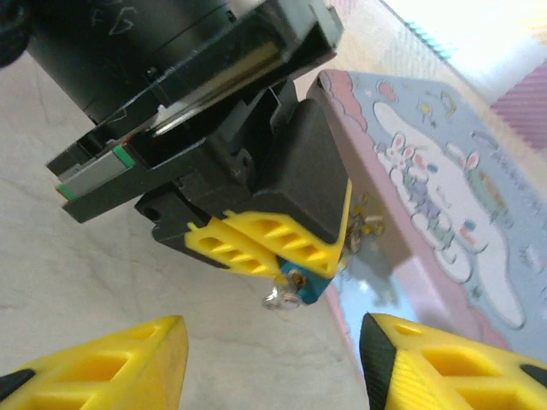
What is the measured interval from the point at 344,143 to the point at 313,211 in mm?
77

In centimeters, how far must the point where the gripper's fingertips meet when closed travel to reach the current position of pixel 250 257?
3.7

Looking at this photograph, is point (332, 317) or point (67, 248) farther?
point (332, 317)

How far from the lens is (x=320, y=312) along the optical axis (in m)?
0.19

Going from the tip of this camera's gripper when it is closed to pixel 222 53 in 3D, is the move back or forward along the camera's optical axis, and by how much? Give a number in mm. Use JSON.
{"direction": "back", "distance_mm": 29}

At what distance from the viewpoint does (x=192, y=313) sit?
166mm

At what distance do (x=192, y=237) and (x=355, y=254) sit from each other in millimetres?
90

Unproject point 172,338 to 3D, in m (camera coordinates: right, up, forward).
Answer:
(-0.024, -0.032, 0.081)

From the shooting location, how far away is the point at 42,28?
7.5cm

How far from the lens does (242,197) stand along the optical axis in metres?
0.09

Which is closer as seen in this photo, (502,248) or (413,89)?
(502,248)

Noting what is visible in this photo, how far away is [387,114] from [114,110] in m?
0.15

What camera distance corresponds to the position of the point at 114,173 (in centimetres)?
9.4

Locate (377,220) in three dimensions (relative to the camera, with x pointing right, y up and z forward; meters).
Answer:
(0.049, -0.007, 0.153)

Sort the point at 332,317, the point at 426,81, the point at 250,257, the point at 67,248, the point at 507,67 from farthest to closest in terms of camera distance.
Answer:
the point at 507,67
the point at 426,81
the point at 332,317
the point at 67,248
the point at 250,257

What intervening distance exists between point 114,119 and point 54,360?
0.06 metres

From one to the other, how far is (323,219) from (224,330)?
0.311 ft

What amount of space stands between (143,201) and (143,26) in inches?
2.00

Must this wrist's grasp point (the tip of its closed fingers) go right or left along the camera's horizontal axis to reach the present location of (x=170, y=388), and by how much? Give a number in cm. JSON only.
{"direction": "left", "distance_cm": 2.5}

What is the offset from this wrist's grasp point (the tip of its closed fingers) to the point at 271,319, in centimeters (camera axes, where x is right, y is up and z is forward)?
(-0.1, -2.6, 8.7)

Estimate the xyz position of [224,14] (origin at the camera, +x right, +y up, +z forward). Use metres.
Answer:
(-0.012, 0.050, 0.087)

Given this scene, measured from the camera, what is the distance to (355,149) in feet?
0.53

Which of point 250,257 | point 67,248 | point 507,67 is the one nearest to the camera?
point 250,257

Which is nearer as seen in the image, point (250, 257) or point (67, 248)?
point (250, 257)

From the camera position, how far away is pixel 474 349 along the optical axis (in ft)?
0.23

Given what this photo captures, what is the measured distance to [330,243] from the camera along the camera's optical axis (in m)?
0.11

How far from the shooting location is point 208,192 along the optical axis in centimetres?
8.9
